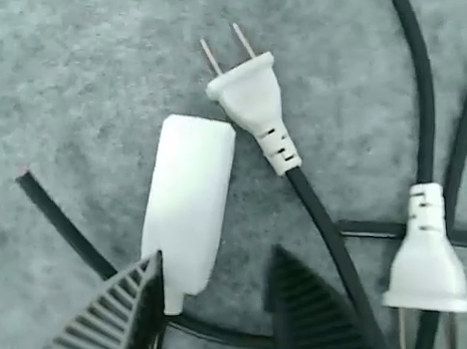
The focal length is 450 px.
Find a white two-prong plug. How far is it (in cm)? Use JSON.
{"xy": [247, 91], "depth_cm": 15.1}
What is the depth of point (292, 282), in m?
0.114
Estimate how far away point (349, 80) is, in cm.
16.4
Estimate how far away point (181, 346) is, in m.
0.147
